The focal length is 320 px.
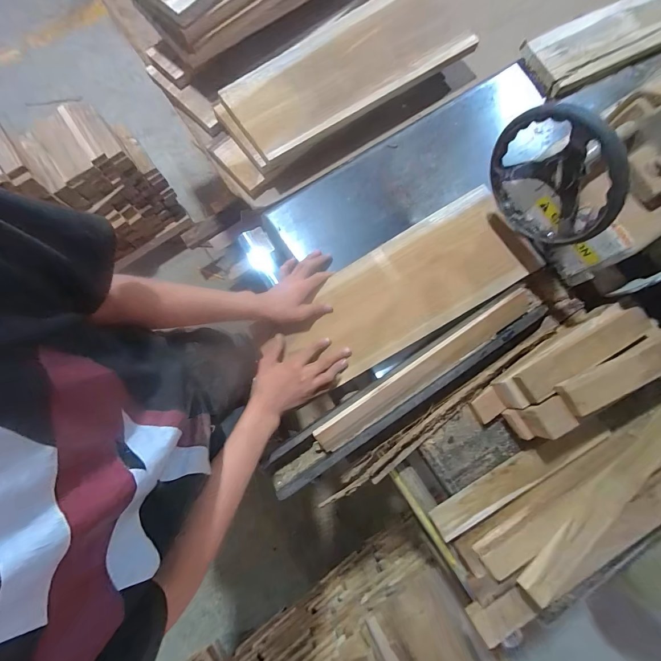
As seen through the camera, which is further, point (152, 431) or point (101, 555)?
point (152, 431)

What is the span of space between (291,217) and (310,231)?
0.05 metres

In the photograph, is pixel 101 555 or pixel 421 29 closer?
pixel 101 555

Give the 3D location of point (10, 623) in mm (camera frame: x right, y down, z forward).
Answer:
(-172, 157, 171)

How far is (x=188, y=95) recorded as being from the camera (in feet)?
2.28

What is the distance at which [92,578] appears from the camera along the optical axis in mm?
229

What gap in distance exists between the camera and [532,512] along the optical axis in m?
0.52

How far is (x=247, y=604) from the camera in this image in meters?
1.23

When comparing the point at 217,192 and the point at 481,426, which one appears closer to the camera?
the point at 481,426

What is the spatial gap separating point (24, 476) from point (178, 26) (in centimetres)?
76.6

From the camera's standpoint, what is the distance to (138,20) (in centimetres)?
72.5

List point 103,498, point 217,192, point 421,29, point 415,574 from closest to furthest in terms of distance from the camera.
point 103,498 → point 421,29 → point 415,574 → point 217,192

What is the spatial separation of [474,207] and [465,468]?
1.574 feet

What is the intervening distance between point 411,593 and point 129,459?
89.8 cm

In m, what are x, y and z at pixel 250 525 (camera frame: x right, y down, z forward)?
(-0.339, 0.823, 1.346)

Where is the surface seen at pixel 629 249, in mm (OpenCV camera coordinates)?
(448, -121, 476)

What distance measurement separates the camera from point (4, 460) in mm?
182

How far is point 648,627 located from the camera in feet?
4.29

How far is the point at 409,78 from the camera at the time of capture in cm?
65.7

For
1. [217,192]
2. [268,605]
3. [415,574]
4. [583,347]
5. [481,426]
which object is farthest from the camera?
[217,192]

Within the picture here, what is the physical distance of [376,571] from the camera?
3.327 ft

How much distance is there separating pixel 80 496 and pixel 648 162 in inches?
29.58

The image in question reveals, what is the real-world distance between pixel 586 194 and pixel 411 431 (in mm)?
466
